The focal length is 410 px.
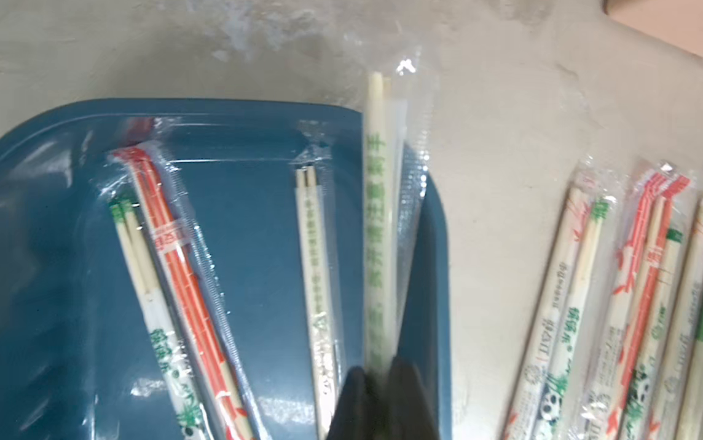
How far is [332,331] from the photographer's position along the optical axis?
22.2cm

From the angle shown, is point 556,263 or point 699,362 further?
point 699,362

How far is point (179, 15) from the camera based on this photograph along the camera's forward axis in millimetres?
197

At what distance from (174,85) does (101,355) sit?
12.0 cm

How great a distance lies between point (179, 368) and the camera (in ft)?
0.704

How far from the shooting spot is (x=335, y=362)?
22.4 centimetres

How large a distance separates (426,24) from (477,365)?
0.581ft

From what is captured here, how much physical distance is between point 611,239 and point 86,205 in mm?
275

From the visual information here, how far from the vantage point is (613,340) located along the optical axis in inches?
9.47

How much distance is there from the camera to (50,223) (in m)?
0.181

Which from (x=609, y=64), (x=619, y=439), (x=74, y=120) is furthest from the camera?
(x=619, y=439)

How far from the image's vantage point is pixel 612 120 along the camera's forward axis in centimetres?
22.9

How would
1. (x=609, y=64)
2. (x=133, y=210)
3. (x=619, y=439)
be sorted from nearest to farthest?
1. (x=133, y=210)
2. (x=609, y=64)
3. (x=619, y=439)

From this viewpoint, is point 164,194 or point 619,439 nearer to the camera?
point 164,194

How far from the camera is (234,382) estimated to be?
0.220 metres

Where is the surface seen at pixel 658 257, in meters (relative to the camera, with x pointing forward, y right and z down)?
(0.239, 0.186, 0.021)

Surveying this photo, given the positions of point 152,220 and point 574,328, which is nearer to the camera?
point 152,220

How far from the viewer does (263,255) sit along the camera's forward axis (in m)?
0.214

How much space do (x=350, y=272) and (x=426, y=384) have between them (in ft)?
0.230

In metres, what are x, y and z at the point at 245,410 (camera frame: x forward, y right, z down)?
(0.222, -0.050, 0.085)

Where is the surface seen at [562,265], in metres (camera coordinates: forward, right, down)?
(0.228, 0.119, 0.023)

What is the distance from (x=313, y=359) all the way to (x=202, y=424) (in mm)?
57
